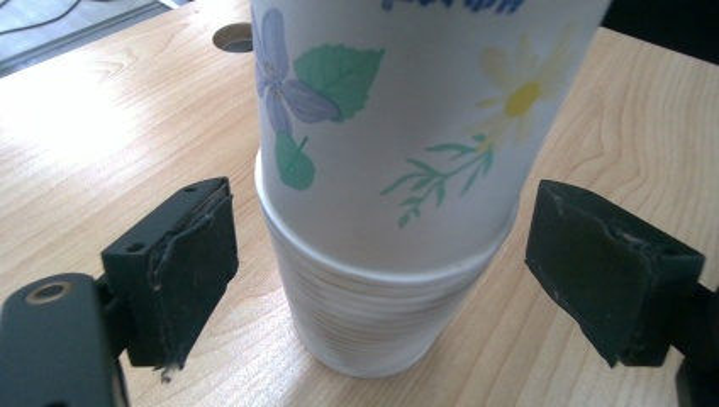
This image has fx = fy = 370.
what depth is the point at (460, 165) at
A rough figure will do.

Depth: 52 mm.

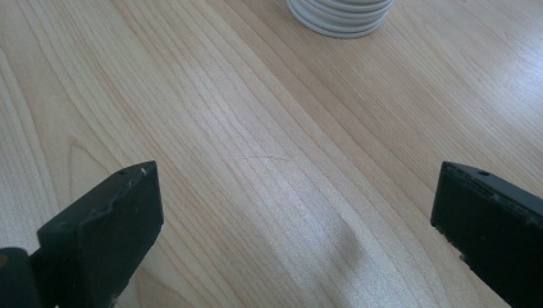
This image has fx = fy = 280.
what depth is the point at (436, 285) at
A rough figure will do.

Depth: 125 mm.

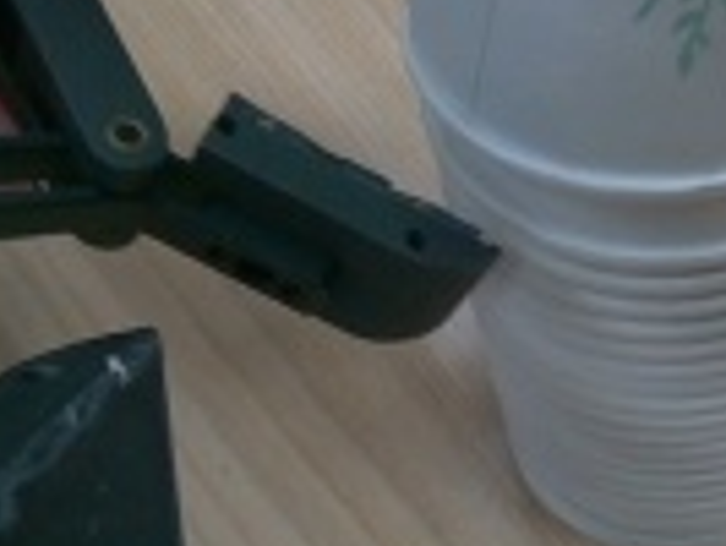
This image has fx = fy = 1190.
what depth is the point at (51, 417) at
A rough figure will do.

Depth: 82 mm.

